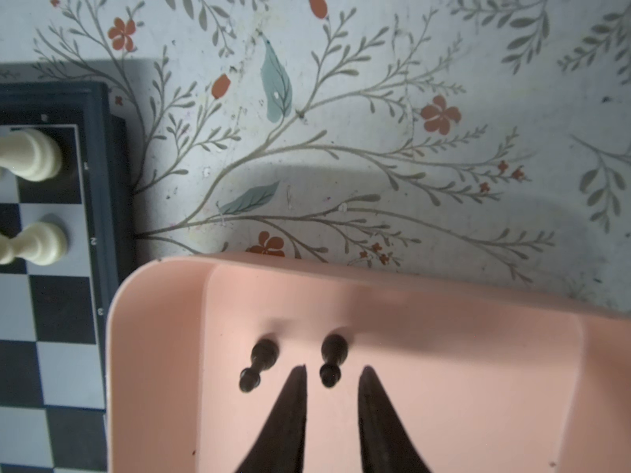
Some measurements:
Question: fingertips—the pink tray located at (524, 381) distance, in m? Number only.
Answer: 0.088

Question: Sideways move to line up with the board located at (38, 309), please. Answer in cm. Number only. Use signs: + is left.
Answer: +12.1

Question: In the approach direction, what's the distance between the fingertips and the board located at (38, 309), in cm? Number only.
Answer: 2.4

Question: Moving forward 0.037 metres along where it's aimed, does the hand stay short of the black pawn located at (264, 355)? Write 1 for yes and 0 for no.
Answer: 0

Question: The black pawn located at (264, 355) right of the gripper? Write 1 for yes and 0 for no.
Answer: 0

